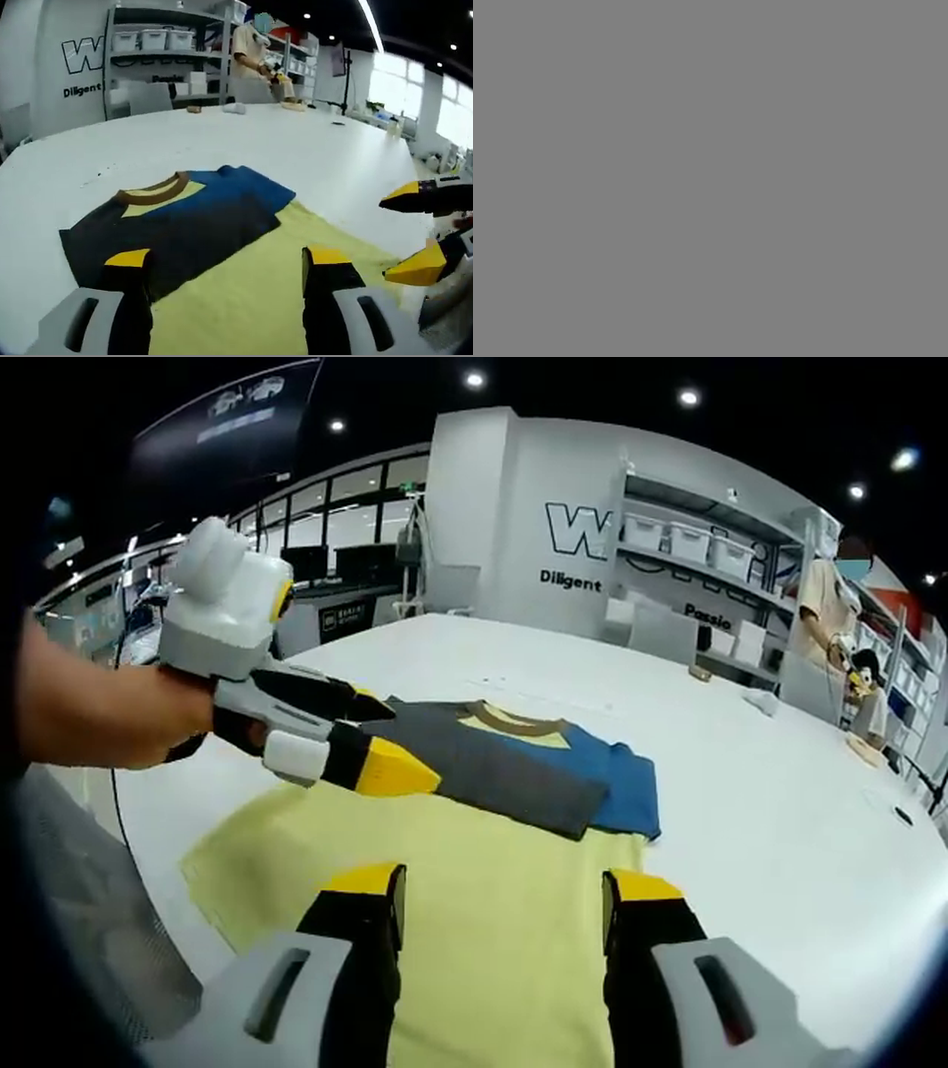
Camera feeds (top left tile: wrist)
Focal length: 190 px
What depth does the camera see the tan collar at pixel column 175, row 190 at, in inches?
12.3 in
Which of the big white counter at pixel column 208, row 145 or pixel column 208, row 272 is the shorter distance from the camera?
Pixel column 208, row 272
what depth is the pale yellow cloth template at pixel column 243, row 310 at
[inches]
6.1 in
Let me know the depth of pixel column 125, row 225. [inches]
8.9 in
how far is the pale yellow cloth template at pixel column 243, row 310 from the big white counter at pixel column 208, row 145 in real life
[inches]
17.9 in
i need the depth for pixel column 333, row 258
[inches]
3.3 in
